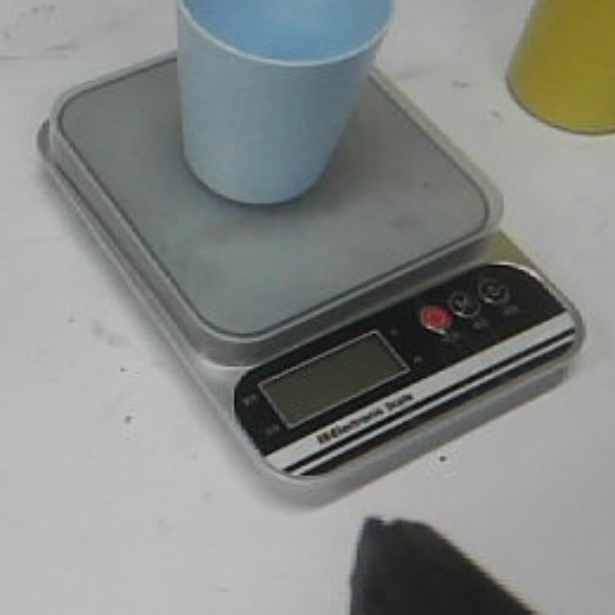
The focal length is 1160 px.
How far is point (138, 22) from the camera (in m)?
0.569
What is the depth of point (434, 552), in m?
0.106
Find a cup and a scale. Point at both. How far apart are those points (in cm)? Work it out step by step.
Cup: at (285, 3), depth: about 43.5 cm
Scale: at (358, 322), depth: about 43.7 cm
Gap across the image: about 12.3 cm
Depth gap = 43.7 - 43.5 = 0.2 cm
Distance = sqrt(gap across the image^2 + depth gap^2) = sqrt(12.3^2 + 0.2^2) = 12.3 cm
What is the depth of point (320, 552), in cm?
40.5
